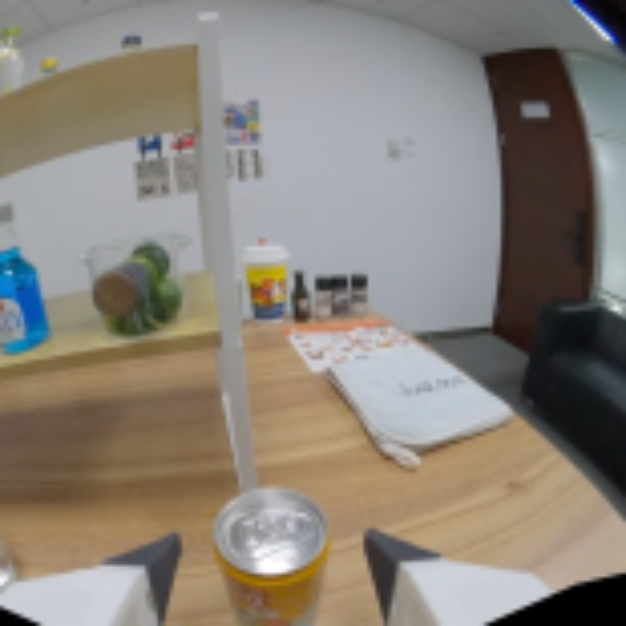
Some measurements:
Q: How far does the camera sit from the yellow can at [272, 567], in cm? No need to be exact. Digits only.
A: 12
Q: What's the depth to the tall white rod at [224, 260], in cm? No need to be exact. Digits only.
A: 18
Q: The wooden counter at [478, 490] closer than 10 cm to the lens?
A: no
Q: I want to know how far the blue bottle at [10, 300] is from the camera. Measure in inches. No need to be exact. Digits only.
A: 6
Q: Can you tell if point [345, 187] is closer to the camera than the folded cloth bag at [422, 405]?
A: no
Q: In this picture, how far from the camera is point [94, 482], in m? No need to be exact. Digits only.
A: 0.26
